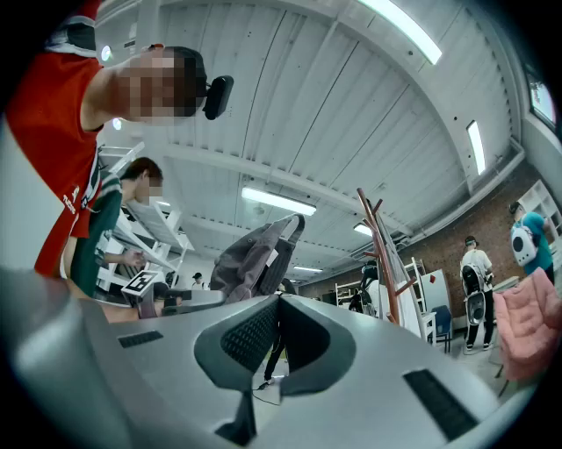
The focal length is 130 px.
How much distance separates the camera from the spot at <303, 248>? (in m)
3.86 m
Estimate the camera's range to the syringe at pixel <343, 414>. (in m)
I can't spot any syringe.
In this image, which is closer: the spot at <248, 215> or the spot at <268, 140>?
The spot at <268, 140>
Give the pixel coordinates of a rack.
<382, 245>
